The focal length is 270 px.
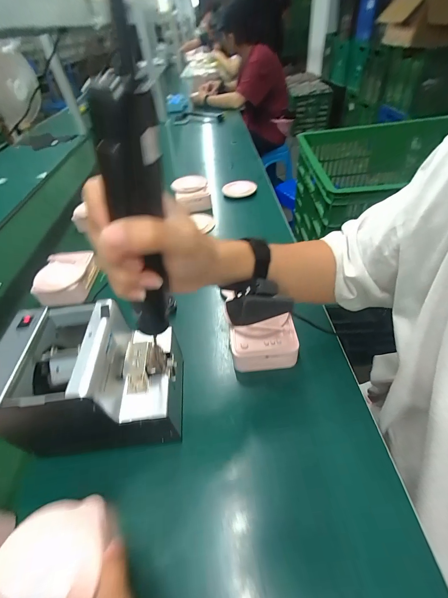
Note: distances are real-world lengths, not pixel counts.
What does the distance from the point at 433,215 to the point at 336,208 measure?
451 millimetres

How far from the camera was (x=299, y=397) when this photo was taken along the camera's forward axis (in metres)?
0.435

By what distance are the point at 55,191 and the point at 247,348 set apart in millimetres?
1422

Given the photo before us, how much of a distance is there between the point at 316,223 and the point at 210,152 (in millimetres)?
920

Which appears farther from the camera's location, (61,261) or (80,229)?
(80,229)

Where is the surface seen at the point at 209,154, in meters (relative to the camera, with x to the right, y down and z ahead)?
(-0.076, -0.773, 1.469)

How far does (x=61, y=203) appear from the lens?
4.603 ft

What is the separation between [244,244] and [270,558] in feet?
1.126

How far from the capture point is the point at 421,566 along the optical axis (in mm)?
277

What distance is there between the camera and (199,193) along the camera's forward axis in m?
0.737

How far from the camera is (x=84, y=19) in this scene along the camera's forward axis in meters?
0.806

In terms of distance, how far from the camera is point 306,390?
43.6cm

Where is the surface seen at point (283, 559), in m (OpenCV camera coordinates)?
(0.066, 0.287, 0.301)

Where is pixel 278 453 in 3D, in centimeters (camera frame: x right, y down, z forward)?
(7.9, 22.3, 39.7)

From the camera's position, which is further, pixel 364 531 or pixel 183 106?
pixel 183 106

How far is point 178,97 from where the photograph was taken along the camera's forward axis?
151.7cm

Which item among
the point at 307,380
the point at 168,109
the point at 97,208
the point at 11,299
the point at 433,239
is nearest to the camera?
the point at 97,208

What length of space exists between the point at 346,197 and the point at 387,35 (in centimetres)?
187.4

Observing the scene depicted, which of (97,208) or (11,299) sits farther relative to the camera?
(11,299)

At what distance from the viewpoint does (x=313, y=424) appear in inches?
16.32

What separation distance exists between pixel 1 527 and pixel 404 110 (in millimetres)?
2627

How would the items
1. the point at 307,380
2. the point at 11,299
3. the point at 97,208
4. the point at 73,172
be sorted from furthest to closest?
the point at 73,172, the point at 11,299, the point at 307,380, the point at 97,208

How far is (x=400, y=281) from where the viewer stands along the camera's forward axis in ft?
0.981
